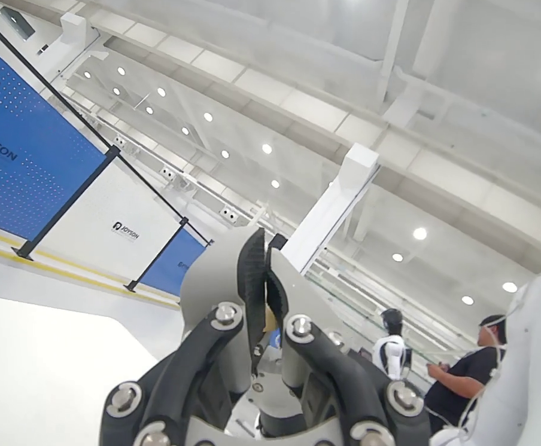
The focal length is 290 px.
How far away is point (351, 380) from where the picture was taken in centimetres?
7.7

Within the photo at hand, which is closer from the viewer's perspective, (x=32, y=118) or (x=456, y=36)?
(x=32, y=118)

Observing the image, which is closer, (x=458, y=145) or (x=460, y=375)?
(x=460, y=375)

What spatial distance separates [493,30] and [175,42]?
5.915m

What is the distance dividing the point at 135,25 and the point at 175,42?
1.112m

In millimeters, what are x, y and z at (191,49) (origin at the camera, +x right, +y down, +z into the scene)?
(-1707, -3727, 6468)

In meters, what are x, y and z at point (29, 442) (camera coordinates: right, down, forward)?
(-0.269, 0.240, 0.274)

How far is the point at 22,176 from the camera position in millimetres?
1971

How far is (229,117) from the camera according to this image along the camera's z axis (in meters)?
6.515

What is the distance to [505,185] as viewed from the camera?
176.38 inches

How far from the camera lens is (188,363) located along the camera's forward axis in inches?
3.29

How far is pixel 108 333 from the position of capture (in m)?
0.625

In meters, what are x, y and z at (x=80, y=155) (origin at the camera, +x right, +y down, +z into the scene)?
(-1.489, -0.533, 2.275)

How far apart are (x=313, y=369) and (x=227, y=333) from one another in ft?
0.104

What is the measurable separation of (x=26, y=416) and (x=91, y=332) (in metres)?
0.291

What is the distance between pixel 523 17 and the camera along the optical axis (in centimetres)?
304.0

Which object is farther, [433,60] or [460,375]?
[433,60]

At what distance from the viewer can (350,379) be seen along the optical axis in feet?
0.252

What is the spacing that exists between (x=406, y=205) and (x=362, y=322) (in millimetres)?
3055

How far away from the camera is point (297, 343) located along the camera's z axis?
9.2cm

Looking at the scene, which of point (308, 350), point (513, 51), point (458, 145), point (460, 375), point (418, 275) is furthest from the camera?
point (418, 275)

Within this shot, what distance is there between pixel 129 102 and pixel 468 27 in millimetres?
7528

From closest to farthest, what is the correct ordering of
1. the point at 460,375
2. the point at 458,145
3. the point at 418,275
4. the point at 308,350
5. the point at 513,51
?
the point at 308,350, the point at 460,375, the point at 513,51, the point at 458,145, the point at 418,275
